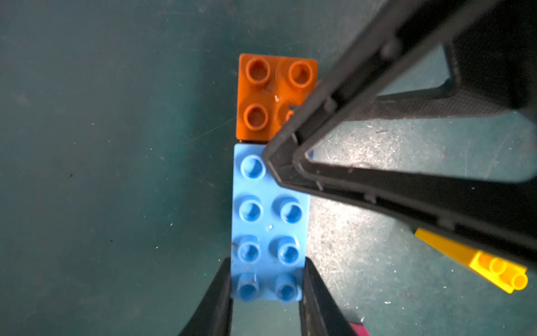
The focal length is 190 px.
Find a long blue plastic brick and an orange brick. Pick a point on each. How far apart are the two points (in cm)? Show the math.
Long blue plastic brick: pixel (271, 209), depth ≈ 8.3 cm
Orange brick: pixel (277, 79), depth ≈ 8.3 cm
Offset across the image ≈ 5.3 cm
Depth offset = 8.3 - 8.3 = 0.0 cm
Straight-line distance = √(offset across the image² + depth offset²) = √(5.3² + 0.0²) = 5.3 cm
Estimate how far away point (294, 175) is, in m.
0.074
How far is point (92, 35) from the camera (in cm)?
11.6
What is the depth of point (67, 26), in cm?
11.5
